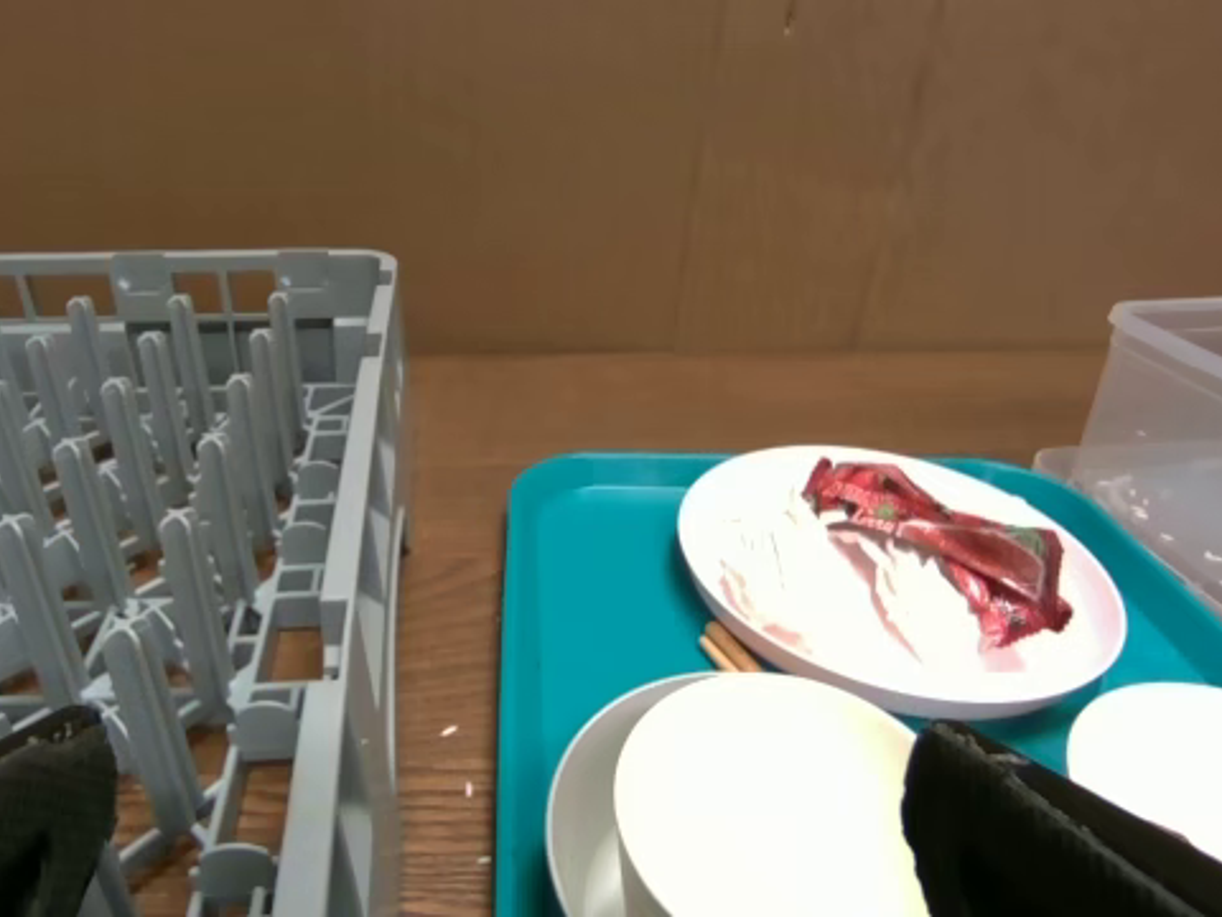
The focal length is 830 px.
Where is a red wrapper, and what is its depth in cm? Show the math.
Position in the image: (1001, 559)
Edges: (860, 464), (1065, 623)
Span in the image = √((1065 - 860)² + (623 - 464)²) = 259 px
Physical span ≈ 11.2 cm
Depth = focal length × physical span / span in the image = 830 × 11.2 / 259 = 35.9 cm
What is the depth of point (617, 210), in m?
0.57
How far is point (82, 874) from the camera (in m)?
0.09
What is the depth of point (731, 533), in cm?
40.5
